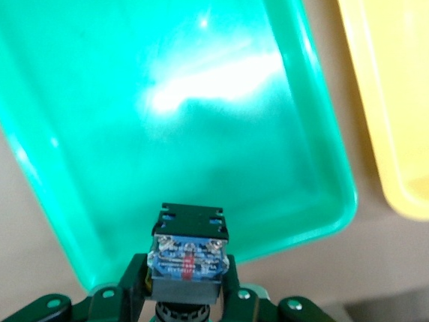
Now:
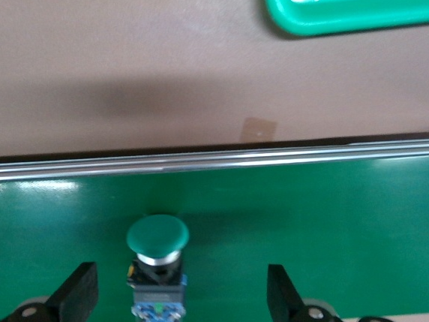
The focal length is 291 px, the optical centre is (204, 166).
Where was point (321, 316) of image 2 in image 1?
on the gripper
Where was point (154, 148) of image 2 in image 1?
out of view
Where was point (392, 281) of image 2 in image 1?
out of view
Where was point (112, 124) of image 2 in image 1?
out of view
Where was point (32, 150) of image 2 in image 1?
out of view
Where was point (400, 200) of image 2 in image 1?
out of view
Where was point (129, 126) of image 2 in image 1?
out of view
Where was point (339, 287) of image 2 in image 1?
out of view
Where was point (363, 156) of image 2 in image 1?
out of view
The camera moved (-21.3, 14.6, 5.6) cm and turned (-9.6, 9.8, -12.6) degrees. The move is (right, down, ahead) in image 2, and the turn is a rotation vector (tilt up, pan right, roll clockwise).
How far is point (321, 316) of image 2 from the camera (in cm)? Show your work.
In image 1: it moves with the camera, so can't triangulate
Depth ≈ 10.2 cm
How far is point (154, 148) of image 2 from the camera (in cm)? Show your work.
In image 1: out of view, so can't triangulate
Depth ≈ 25.7 cm
